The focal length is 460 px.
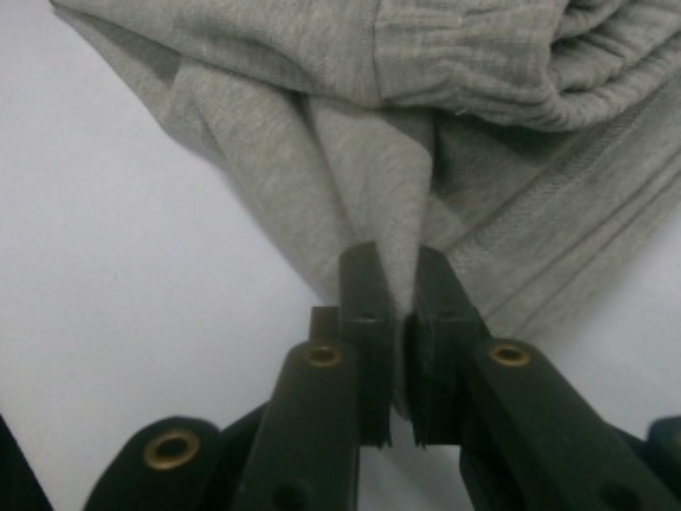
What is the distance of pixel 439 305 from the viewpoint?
80 millimetres

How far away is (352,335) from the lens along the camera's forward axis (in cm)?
7.8

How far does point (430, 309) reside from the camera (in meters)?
0.079

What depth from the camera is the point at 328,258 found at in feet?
0.400

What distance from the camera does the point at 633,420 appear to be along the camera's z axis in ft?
0.403

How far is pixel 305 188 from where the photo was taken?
12.7cm

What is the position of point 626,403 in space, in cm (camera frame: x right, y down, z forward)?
(7.5, 3.9, 12.0)

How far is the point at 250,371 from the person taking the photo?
0.159 meters

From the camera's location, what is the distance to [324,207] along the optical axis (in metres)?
0.124

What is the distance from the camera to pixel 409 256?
0.310 ft
